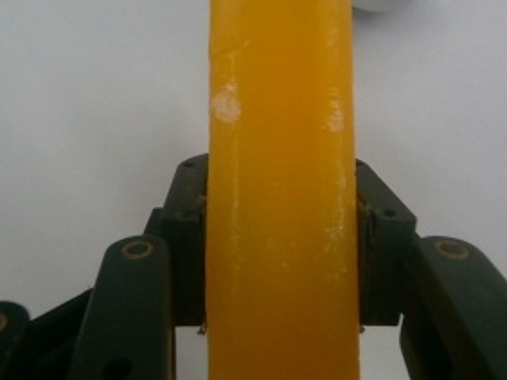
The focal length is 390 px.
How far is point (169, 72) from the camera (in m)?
0.226
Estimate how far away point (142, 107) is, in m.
0.219
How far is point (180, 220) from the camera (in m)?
0.077
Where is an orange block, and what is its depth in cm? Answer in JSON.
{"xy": [281, 222], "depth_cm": 7.6}
